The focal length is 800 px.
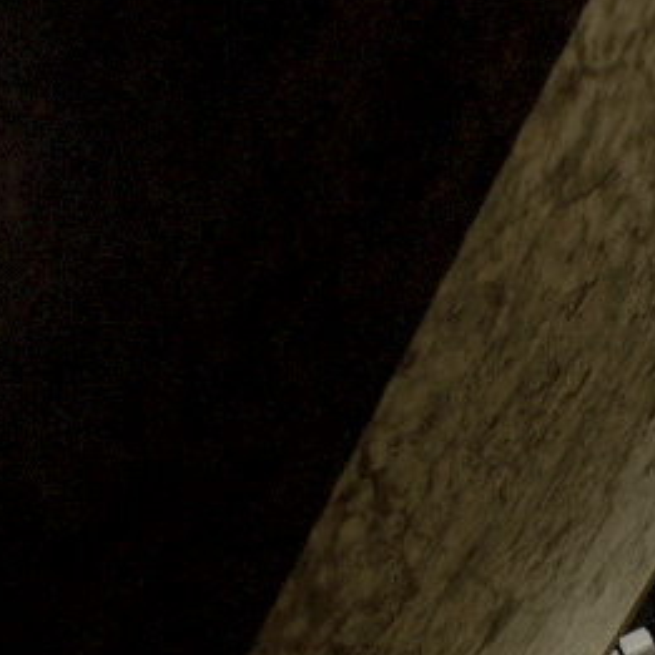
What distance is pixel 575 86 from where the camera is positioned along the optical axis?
2.21ft

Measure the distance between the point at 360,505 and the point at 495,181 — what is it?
0.99 ft

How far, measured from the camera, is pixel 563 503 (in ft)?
4.04

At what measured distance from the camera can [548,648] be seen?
1732 millimetres

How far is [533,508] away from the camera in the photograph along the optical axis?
1.12 m

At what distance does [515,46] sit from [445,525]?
0.52m

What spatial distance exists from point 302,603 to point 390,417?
194mm

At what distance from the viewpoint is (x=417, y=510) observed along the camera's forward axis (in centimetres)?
82

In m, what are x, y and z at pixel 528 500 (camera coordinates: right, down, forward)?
(0.28, 0.24, 1.09)

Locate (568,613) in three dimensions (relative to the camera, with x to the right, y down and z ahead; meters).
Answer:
(0.55, 0.66, 1.71)

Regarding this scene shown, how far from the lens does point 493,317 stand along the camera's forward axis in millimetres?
750

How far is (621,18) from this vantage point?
680 millimetres

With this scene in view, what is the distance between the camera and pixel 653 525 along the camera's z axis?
6.72 ft

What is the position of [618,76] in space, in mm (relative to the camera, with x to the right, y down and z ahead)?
(259, -218, 720)

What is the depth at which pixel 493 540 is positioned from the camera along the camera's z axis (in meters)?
1.05
